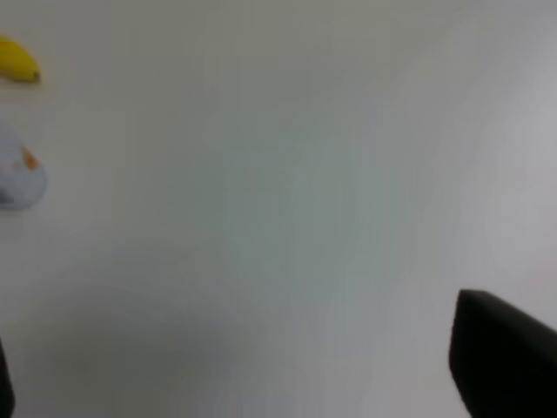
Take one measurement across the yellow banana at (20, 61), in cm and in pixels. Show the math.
True size: about 3.3 cm
Edge pixels: (20, 44), (20, 82)
Size in the image = 82 - 44 = 38 px
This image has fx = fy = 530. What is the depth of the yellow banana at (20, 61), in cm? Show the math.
Depth = focal length * true size / size in the image = 530 * 3.3 / 38 = 46.0 cm
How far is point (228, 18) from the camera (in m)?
0.516
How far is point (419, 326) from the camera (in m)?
0.374
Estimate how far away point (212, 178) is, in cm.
44.2
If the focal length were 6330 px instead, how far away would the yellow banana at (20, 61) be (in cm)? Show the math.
Depth = focal length * true size / size in the image = 6330 * 3.3 / 38 = 549.7 cm
